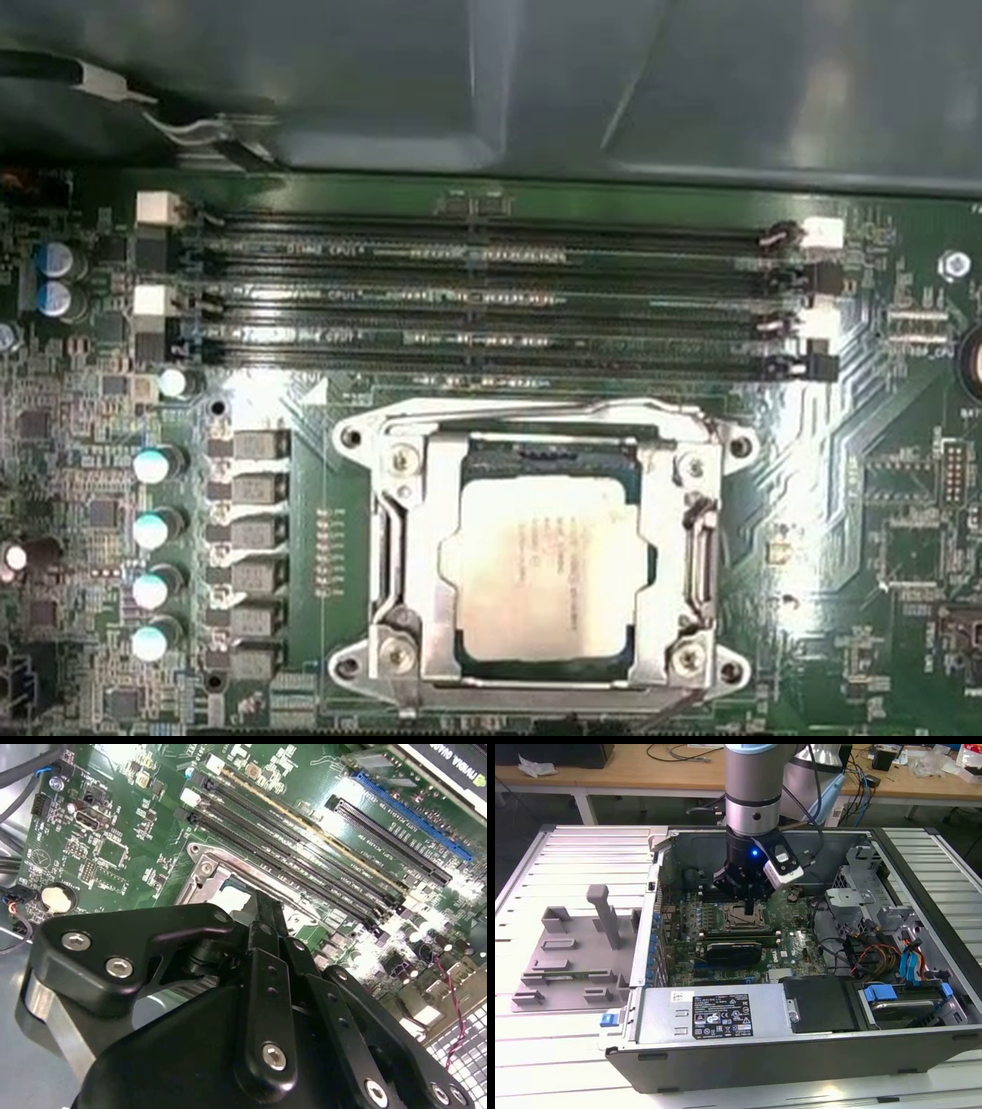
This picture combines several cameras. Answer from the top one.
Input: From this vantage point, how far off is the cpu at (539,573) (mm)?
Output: 197 millimeters
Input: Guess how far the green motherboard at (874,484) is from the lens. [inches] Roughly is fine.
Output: 8 inches
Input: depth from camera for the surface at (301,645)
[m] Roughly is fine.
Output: 0.21 meters
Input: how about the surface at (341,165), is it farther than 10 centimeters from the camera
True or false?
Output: true
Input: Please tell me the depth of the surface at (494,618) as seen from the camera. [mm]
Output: 197 millimeters
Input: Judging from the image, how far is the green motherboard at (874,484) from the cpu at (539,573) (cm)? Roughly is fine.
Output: 9 centimeters
